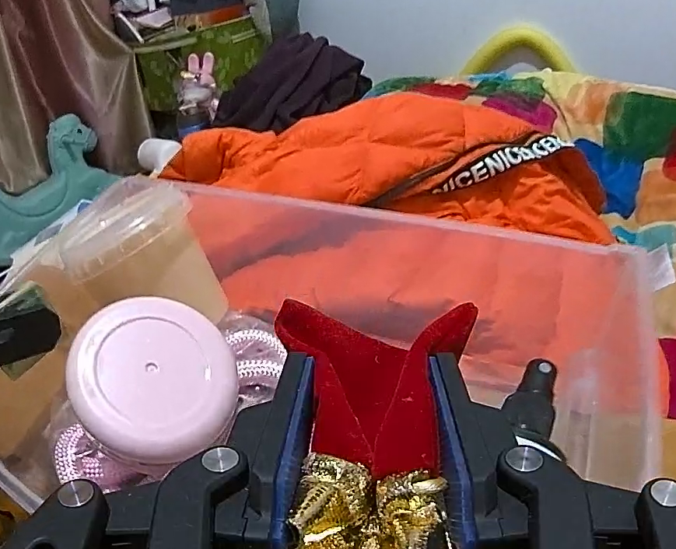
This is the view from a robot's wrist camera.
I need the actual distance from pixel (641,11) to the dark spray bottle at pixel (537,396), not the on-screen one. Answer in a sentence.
The segment joining pixel (641,11) and the dark spray bottle at pixel (537,396) has a length of 157.7 cm.
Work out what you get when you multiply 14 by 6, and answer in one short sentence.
Multiplying 14 by 6 gives 84.
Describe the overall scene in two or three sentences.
A clear plastic bin holding a few items, including a round pale pink lid and a translucent tub, sits in a cluttered room. Behind it are a bright orange puffer jacket and a multicoloured patchwork-patterned blanket. Black gripper jaws reach in from the bottom of the view.
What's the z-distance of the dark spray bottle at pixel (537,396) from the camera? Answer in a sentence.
The distance from the camera to the dark spray bottle at pixel (537,396) is 16.5 cm.
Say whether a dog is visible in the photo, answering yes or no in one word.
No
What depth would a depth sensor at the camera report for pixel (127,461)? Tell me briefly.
The photo places pixel (127,461) at a depth of 13.8 cm.
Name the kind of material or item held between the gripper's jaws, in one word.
Fabric
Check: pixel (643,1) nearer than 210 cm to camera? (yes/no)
yes
